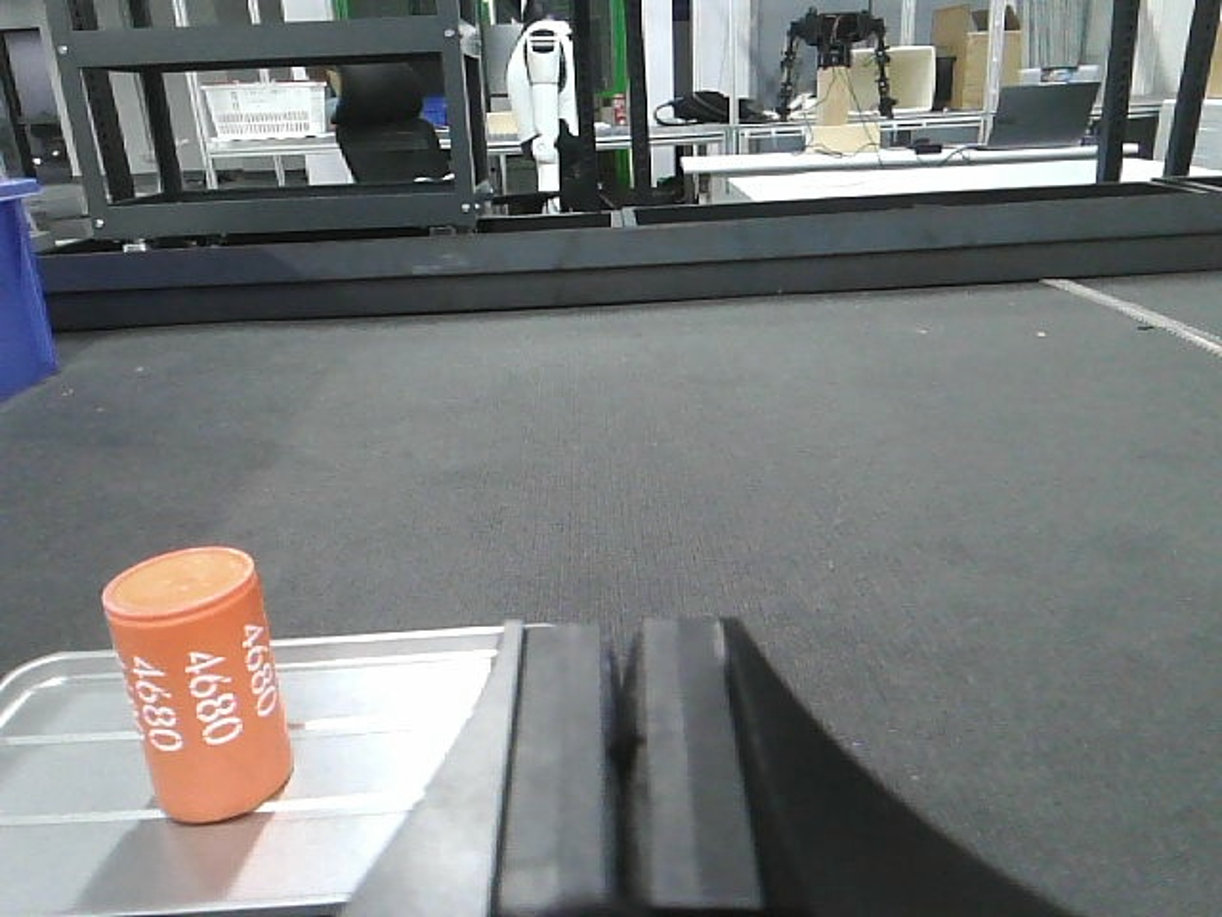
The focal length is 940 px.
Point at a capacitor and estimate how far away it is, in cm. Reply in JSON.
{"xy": [197, 682], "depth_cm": 29.6}
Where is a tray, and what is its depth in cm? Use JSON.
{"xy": [382, 755], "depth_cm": 34.2}
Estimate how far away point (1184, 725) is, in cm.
33.6
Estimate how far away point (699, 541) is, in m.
0.488
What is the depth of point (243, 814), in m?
0.318
